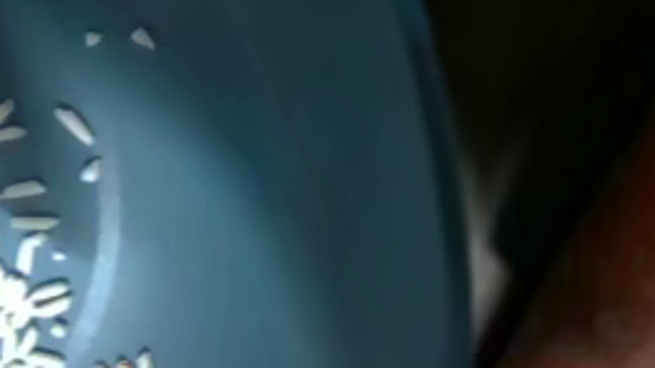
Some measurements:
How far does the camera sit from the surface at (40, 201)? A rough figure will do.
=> about 11cm
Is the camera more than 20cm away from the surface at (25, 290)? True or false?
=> false
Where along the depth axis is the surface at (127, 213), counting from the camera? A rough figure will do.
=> about 11cm
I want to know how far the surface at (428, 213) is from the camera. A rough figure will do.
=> about 10cm
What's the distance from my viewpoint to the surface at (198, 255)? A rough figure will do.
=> about 11cm
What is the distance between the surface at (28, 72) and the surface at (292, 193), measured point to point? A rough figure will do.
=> about 4cm
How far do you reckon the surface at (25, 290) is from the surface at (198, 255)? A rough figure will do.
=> about 3cm
